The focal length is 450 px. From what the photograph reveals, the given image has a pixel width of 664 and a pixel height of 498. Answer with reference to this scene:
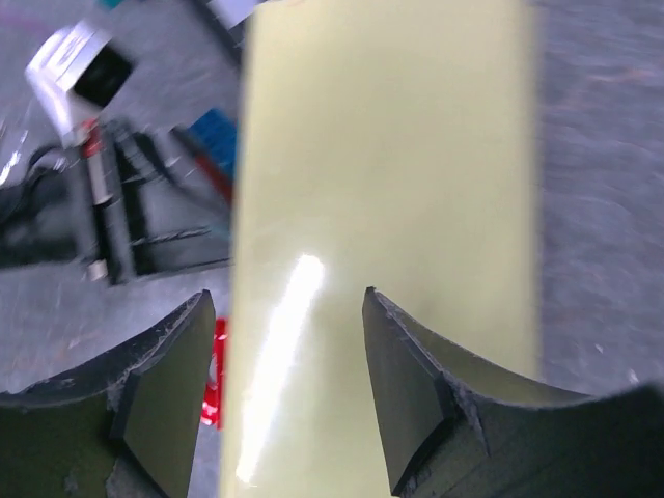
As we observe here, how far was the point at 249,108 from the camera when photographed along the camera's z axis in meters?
0.26

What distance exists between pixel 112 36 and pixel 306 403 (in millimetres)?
431

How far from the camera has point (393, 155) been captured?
9.37 inches

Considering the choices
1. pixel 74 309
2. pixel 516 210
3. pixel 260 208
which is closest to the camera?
pixel 516 210

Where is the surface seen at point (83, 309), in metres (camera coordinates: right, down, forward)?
(-0.242, 0.059, 0.414)

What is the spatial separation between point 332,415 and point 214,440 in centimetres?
21.9

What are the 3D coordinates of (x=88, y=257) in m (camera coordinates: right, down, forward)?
(-0.139, 0.005, 0.243)

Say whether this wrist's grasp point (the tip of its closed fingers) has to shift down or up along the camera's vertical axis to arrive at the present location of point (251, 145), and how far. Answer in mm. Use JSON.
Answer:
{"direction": "up", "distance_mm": 76}

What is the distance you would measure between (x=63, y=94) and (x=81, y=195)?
61 mm

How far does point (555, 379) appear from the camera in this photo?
39.5 cm

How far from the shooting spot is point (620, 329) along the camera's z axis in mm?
399

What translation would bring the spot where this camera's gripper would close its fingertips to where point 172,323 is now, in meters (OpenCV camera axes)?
(-0.025, 0.001, -0.040)

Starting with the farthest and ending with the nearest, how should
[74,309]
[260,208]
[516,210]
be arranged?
[74,309] > [260,208] > [516,210]

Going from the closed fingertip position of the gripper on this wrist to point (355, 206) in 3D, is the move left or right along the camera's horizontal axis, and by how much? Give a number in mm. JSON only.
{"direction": "right", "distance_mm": 27}

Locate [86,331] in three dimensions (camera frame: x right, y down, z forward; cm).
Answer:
(-23.7, 8.0, 41.2)

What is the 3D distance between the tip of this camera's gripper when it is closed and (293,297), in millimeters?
88

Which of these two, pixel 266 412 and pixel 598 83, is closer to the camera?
pixel 266 412

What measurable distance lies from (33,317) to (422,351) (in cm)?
45.1

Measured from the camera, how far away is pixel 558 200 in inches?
16.29

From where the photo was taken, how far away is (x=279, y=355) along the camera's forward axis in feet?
0.77

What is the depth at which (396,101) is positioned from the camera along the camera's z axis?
0.24 m

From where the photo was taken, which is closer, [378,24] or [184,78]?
[378,24]

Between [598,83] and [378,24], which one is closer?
[378,24]

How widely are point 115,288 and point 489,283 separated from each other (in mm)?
343

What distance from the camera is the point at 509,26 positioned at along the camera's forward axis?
0.23 meters

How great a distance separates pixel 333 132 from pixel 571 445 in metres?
0.22

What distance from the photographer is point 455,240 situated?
9.01 inches
